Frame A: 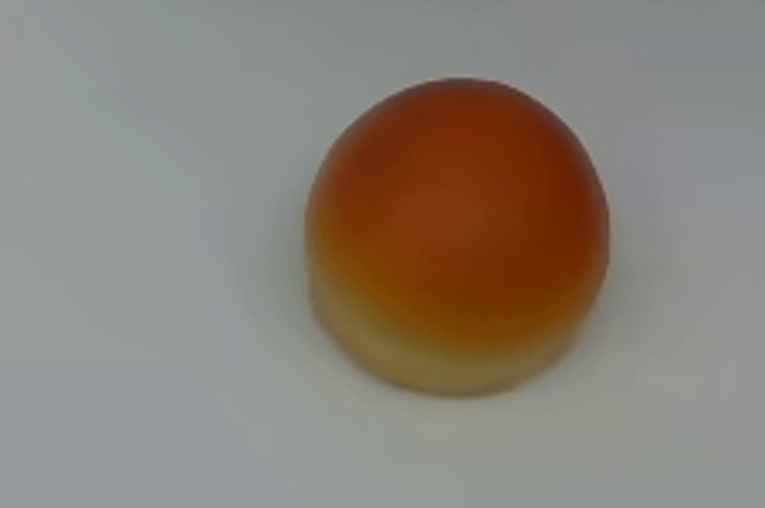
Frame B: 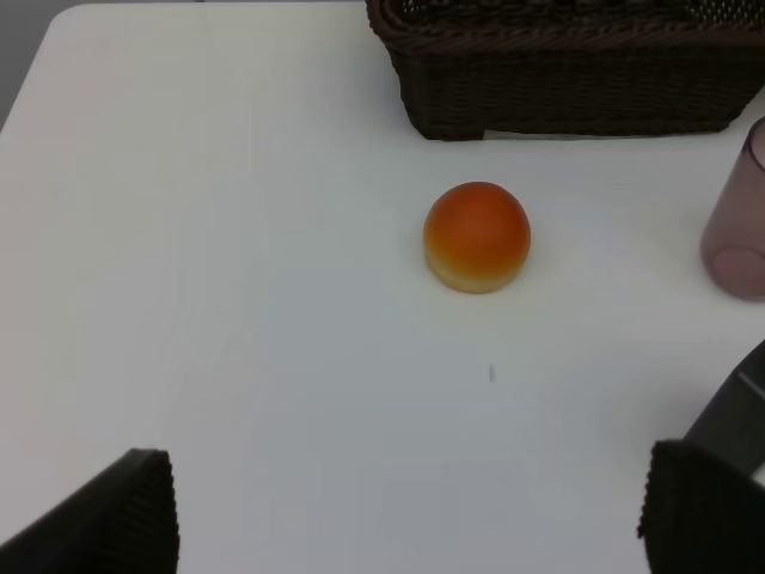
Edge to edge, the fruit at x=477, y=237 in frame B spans 6.4 cm.
